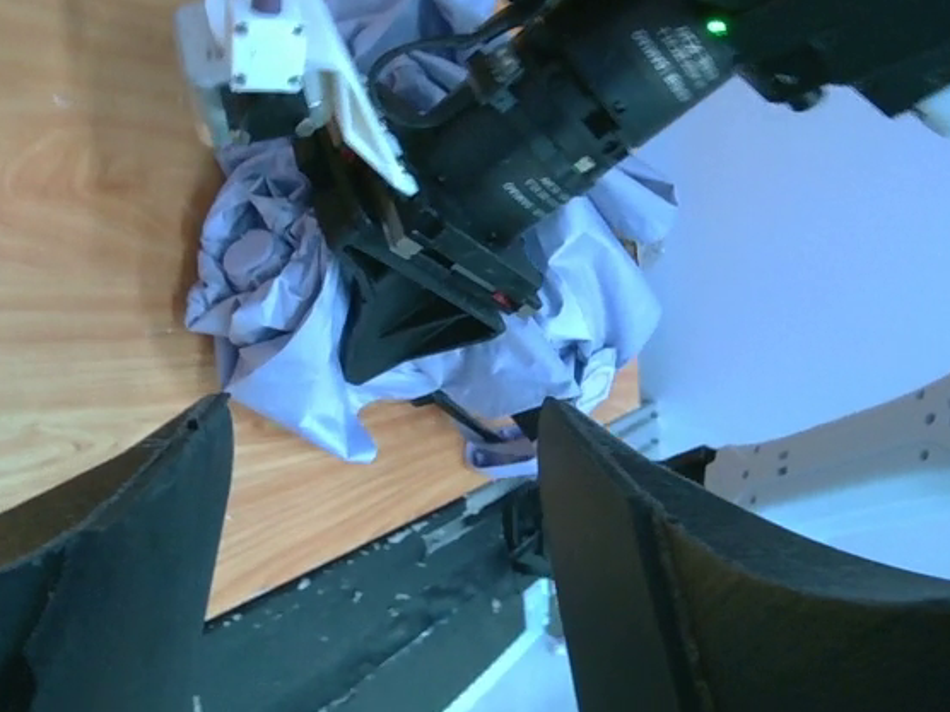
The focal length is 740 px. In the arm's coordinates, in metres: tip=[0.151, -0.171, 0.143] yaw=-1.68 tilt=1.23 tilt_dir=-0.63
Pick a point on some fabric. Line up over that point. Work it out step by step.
Fabric: at (269, 296)
Spot straight below the gripper: (7, 389)
Error right in the picture ≈ 0.063 m
Error up in the picture ≈ 0.033 m
Picture right, in the arm's axes = (cos(yaw), sin(yaw)) = (cos(-1.68), sin(-1.68)) = (-0.109, -0.994)
Picture up, in the arm's axes = (-sin(yaw), cos(yaw)) = (0.994, -0.109)
Move = error right × picture right + error up × picture up = 0.063 × (-0.109, -0.994) + 0.033 × (0.994, -0.109) = (0.026, -0.066) m
Goal = tip + move = (0.151, -0.171) + (0.026, -0.066) = (0.177, -0.237) m
Distance to move = √(0.026² + (-0.066)²) = 0.071 m
Lined up already (within 0.02 m)? 0.071 ≥ 0.02, so no
